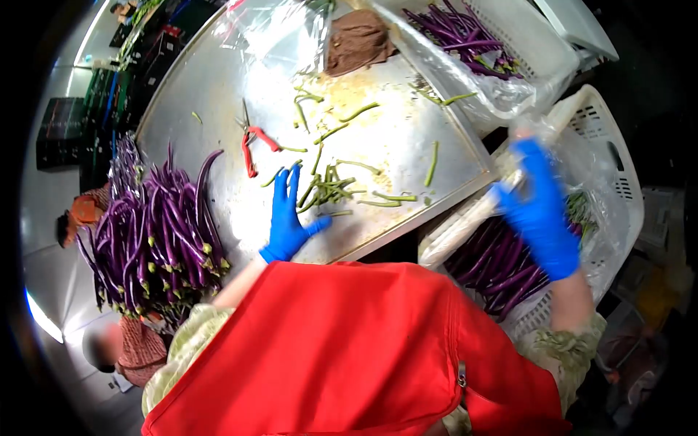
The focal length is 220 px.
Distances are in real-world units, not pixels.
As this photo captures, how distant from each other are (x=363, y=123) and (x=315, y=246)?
11.14 inches

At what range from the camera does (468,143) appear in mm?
379

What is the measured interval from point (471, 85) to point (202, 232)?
77.2 centimetres

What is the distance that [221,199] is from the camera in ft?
1.784

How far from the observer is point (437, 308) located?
20.3cm

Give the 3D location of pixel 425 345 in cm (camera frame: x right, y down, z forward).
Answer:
(5.6, 10.9, 16.1)

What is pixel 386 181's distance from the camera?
42.9cm

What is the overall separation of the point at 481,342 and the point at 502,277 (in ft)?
1.458

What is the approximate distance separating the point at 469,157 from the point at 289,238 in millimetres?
363

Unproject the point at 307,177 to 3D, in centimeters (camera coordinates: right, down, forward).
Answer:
(-11.3, -8.6, 46.7)

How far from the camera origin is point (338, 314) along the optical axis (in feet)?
0.509

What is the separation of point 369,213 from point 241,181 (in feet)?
1.134

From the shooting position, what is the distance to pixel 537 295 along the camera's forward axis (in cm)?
44.0

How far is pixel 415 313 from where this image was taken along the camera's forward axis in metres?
0.171

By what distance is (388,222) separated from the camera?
44.0cm

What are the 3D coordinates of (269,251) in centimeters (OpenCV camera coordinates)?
(-15.6, 5.8, 36.2)

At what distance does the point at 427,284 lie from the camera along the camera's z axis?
215 mm
